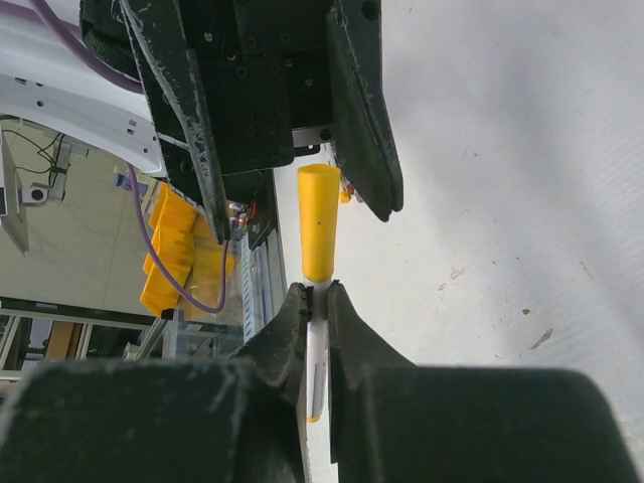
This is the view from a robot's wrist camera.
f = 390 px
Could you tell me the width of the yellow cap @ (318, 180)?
1.1 cm
